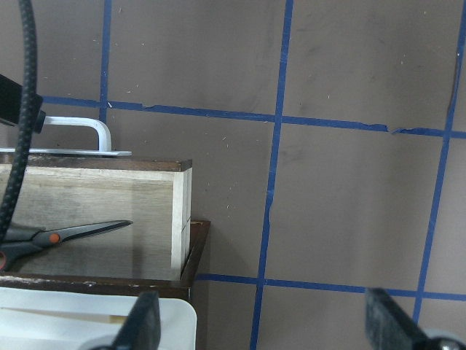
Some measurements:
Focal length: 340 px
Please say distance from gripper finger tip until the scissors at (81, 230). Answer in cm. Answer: 26.6 centimeters in a straight line.
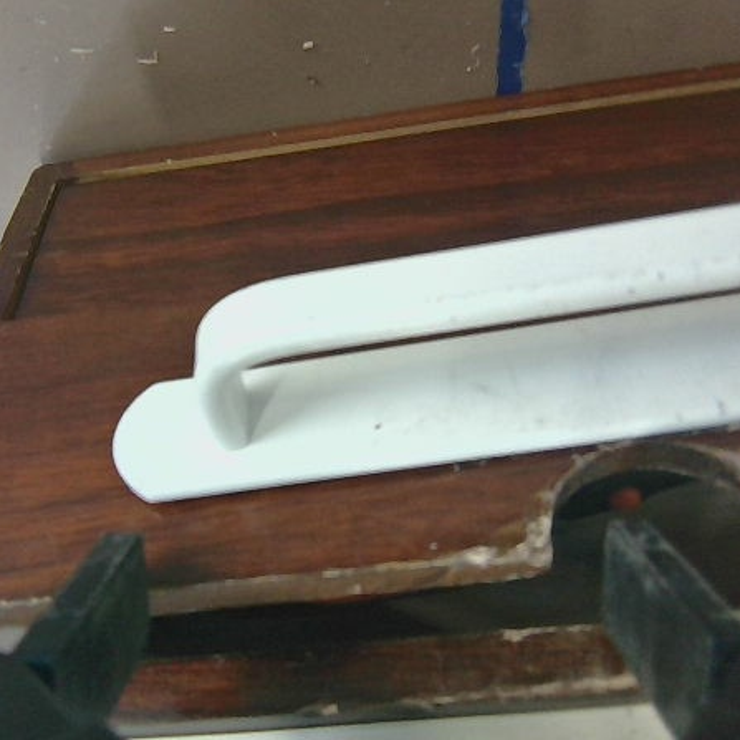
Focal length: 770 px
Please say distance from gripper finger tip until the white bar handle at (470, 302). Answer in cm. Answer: 5.5 centimeters in a straight line.
